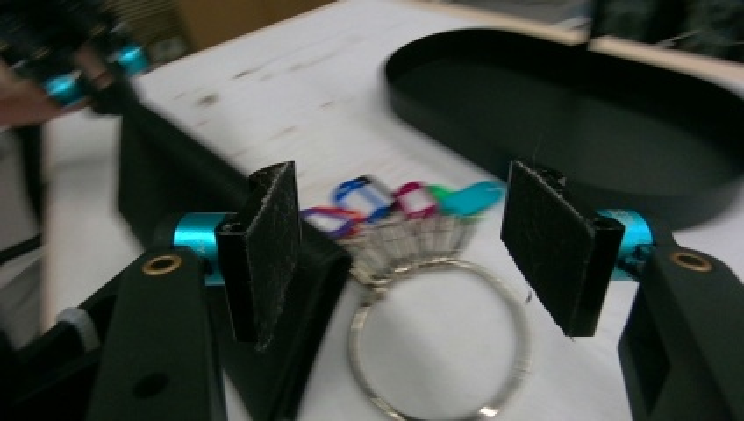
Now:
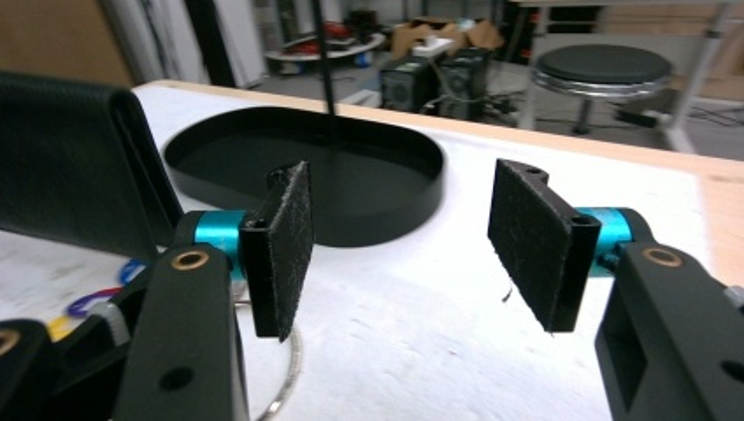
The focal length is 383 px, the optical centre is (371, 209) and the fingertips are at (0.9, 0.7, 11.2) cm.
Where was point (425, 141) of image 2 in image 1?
[729, 100]
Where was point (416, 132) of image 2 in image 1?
[715, 86]
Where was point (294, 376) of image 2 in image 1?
[523, 375]
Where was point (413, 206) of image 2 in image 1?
[702, 195]
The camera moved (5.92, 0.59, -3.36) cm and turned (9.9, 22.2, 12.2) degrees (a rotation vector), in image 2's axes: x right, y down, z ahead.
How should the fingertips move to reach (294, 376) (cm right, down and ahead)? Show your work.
In image 1: (523, 375)
Lens distortion: small
Corrected for the turn = (523, 375) rotated by (-9.9, -22.2, -12.2) degrees = (411, 419)
Disparity in x = 411 - 294 = 117 px
Pixels from centre = 411 - 371 = 40 px
Depth = (focal length * move right - pixels from centre * move ahead) / disparity = (383 * 5.92 - 40 * (-3.36)) / 117 = (2267.36 - (-134.4)) / 117 = 2401.76 / 117 = 20.5 cm
Right of the camera = (x - centre x) * depth / focal length = (294 - 371) * 20.5 / 383 = -4.1 cm
Down from the camera = (y - centre y) * depth / focal length = (376 - 209) * 20.5 / 383 = 8.9 cm
From the fingertips = (right, down, depth) - fingertips = (-4.1, 8.9, 20.5) - (0.9, 0.7, 11.2) = (-5.0, 8.2, 9.3) cm
Between the fingers? no
